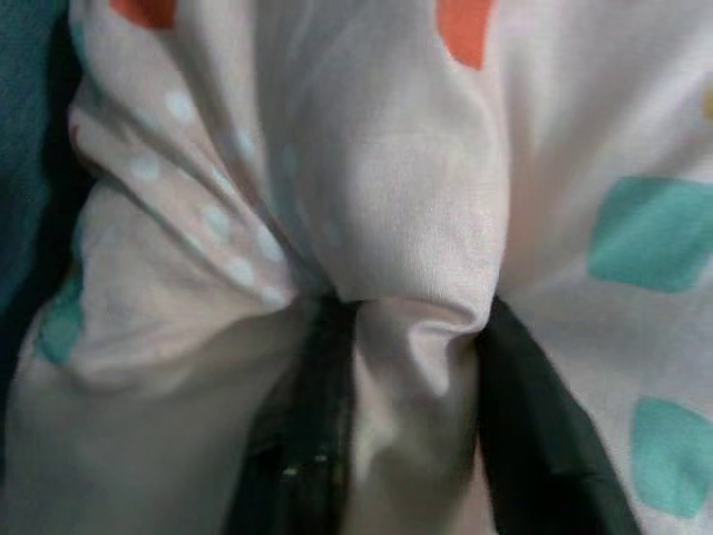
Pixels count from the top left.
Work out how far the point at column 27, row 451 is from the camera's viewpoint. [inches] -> Around 3.8in.
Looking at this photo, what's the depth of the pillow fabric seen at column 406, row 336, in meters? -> That's 0.075m.
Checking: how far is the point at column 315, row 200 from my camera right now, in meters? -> About 0.083m.
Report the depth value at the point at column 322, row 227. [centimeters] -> The point at column 322, row 227 sits about 8.5cm away.
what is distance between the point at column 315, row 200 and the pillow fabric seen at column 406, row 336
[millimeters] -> Roughly 29mm in a straight line.
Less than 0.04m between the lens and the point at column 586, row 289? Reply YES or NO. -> NO
